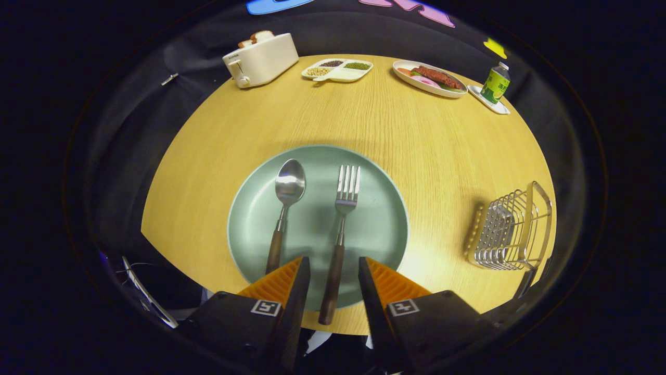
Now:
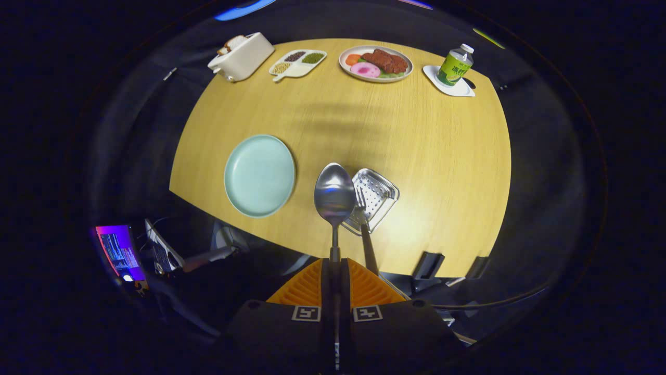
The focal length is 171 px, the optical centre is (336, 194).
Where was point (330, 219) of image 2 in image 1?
moved
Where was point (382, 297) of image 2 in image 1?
on the gripper
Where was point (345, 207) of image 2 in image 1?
moved
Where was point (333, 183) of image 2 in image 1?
moved
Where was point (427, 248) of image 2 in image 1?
[527, 268]
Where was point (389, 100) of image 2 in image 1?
[463, 114]
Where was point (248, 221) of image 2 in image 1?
hidden
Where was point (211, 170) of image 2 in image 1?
[201, 205]
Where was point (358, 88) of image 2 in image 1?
[427, 99]
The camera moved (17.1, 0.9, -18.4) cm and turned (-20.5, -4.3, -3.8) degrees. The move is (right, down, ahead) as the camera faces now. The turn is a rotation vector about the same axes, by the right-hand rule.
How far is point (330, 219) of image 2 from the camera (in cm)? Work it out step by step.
In image 1: it moved, so can't triangulate
Depth by eye ≈ 15.5 cm
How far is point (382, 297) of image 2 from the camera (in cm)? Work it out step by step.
In image 1: it moves with the camera, so can't triangulate
Depth by eye ≈ 8.0 cm
